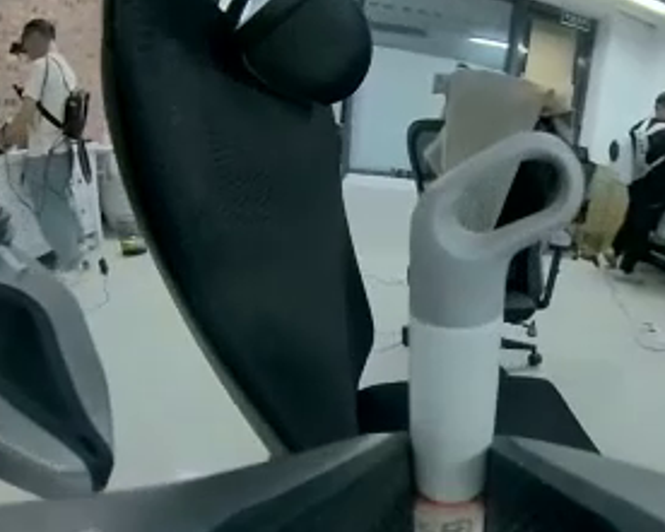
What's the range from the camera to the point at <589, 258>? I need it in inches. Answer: That's 117.7 in.
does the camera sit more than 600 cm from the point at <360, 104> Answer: No.
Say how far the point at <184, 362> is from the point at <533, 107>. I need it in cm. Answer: It comes to 158.3 cm.
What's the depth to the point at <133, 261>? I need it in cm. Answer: It's about 261.9 cm away.
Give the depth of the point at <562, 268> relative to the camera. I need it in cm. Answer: The camera is 269.3 cm from the point at <562, 268>.
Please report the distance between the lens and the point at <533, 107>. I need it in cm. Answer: Maybe 77.5 cm.
